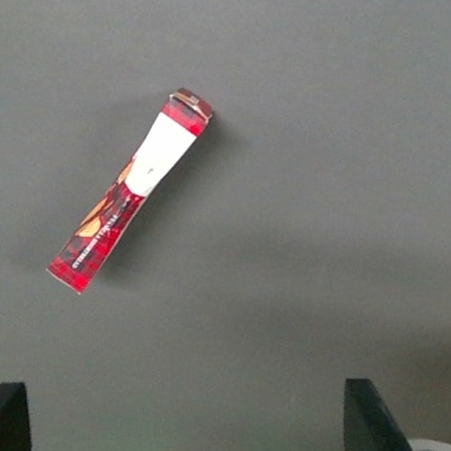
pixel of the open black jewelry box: Not found
